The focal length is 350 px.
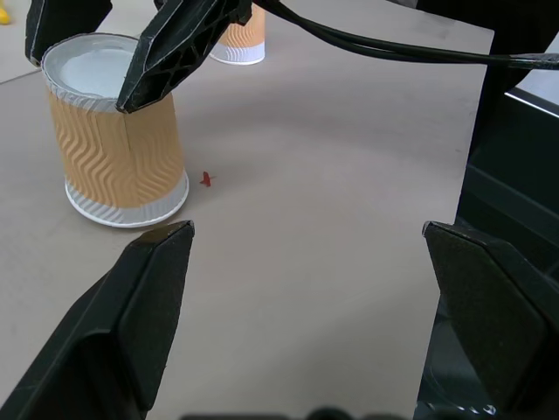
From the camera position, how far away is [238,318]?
0.582ft

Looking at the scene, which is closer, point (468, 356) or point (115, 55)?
point (468, 356)

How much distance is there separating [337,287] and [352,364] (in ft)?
0.142

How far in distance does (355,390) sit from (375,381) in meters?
0.011

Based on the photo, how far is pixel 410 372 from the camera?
0.170 meters

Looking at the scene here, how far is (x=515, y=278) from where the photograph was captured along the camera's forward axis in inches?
2.63

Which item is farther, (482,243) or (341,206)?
(341,206)

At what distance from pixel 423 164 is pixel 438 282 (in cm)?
22.5

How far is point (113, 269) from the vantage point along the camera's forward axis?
7.0 centimetres

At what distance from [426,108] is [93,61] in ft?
1.047

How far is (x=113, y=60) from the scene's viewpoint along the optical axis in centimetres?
17.1

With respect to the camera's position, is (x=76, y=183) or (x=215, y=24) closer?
(x=215, y=24)

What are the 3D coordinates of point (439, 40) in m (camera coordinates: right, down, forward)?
(0.247, -0.260, 0.526)

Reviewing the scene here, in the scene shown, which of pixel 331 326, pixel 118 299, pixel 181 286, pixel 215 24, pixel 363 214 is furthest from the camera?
pixel 363 214

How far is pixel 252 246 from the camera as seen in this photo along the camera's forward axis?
0.694 feet

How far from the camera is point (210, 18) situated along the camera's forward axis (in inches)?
5.70

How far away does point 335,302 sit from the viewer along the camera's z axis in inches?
7.54

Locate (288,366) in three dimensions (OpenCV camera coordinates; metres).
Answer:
(0.005, 0.074, 0.163)

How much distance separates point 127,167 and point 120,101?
1.74 inches

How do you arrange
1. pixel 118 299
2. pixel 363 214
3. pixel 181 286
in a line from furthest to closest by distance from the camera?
pixel 363 214 > pixel 181 286 > pixel 118 299

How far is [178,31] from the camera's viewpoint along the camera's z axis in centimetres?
13.9

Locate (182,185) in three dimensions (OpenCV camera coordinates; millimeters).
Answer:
(-61, -16, 220)

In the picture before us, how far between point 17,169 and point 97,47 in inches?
4.37
